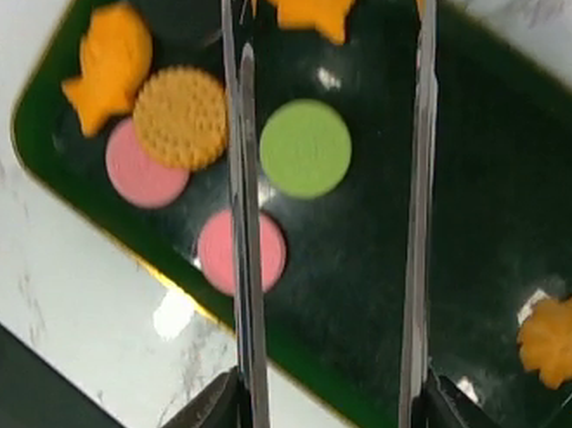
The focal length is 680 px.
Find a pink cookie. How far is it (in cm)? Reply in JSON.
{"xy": [148, 184], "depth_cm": 34.0}
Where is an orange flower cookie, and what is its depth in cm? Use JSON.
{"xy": [564, 340], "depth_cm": 30.9}
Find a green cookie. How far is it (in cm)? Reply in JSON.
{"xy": [305, 141], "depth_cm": 32.0}
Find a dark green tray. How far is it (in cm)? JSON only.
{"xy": [557, 205], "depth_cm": 31.0}
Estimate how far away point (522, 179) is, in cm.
31.1
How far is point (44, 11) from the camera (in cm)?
34.8
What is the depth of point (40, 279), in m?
0.37
